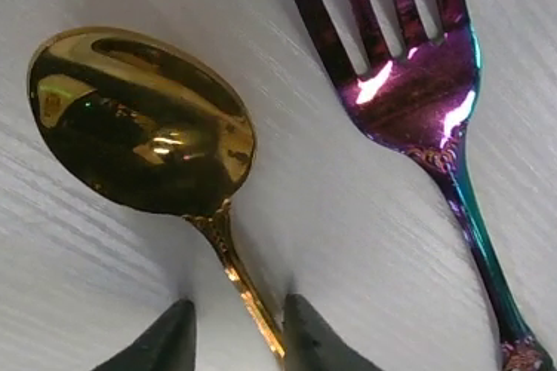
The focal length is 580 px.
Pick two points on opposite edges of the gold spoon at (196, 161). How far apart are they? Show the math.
True span ≈ 2.8 cm
Edge pixels: (152, 211), (244, 108)
Span in pixels = sqrt((244 - 152)^2 + (211 - 108)^2) = 138 px
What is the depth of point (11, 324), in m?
0.148
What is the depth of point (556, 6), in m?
0.107
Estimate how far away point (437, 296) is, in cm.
15.5
